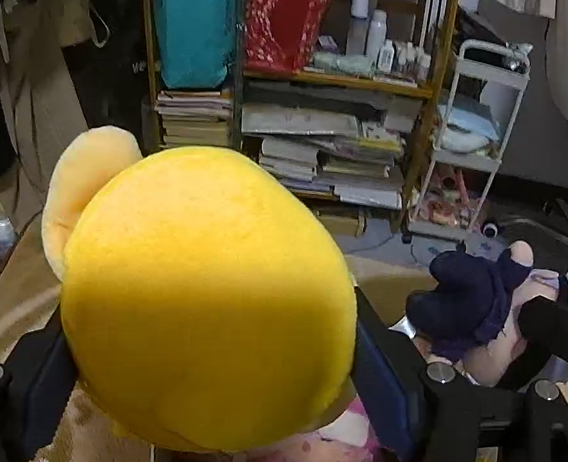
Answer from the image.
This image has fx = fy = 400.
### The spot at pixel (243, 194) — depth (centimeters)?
The spot at pixel (243, 194) sits about 9.7 cm away.

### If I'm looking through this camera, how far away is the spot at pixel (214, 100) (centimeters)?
Roughly 85.7 cm.

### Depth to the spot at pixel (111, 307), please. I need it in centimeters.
It's roughly 8.6 cm from the lens.

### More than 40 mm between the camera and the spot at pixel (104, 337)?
Yep.

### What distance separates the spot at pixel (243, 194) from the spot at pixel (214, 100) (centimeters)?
82.4 cm or so.

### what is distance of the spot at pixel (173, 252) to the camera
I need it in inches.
3.5 in.

